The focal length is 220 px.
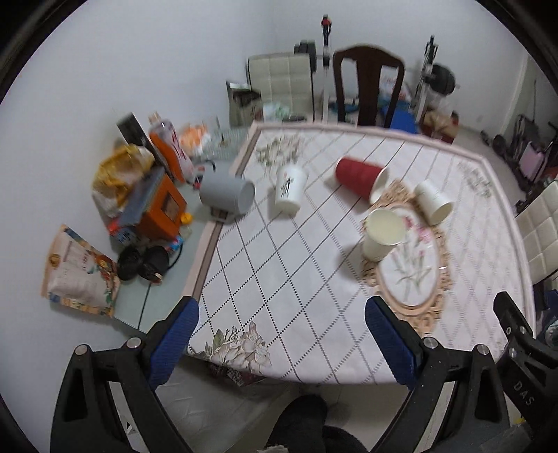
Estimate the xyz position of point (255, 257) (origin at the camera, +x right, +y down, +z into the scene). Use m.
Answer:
(-0.050, 0.046, 0.432)

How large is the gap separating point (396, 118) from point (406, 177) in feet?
4.84

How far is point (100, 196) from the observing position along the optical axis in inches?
15.02

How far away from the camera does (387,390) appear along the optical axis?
757 millimetres

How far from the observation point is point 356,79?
1.71m

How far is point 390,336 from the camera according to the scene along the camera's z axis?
0.08 metres

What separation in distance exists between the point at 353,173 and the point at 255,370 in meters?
0.44

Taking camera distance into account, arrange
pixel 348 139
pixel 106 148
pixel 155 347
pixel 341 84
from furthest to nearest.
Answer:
pixel 341 84, pixel 348 139, pixel 106 148, pixel 155 347

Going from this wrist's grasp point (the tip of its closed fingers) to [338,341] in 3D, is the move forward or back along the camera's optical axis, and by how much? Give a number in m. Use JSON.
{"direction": "forward", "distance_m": 0.199}

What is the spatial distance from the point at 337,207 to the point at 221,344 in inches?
14.75

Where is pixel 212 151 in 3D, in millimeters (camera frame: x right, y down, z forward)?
(-216, -268, 626)

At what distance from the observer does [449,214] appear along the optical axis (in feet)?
1.38

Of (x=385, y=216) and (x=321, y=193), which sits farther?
(x=321, y=193)

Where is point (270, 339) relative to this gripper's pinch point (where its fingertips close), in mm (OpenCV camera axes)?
(-17, 151, 215)

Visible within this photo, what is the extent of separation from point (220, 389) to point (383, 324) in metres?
0.63

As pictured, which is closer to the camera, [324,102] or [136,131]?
[136,131]

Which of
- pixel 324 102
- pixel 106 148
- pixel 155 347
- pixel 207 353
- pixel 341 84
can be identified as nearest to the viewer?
pixel 155 347

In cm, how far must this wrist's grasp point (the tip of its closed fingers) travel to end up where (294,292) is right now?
26.7

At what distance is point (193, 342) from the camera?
0.35 metres

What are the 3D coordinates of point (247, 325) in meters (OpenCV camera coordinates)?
(-0.060, 0.166, 0.363)

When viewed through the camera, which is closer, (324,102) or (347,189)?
(347,189)

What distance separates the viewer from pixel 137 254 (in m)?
0.46

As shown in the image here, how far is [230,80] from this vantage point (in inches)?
36.48

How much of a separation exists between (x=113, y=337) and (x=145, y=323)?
0.592ft

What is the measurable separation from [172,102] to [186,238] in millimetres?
516

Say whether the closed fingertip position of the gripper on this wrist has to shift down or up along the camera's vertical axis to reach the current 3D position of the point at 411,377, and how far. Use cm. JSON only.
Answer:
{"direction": "down", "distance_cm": 2.1}

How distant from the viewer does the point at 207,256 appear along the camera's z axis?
17.61 inches
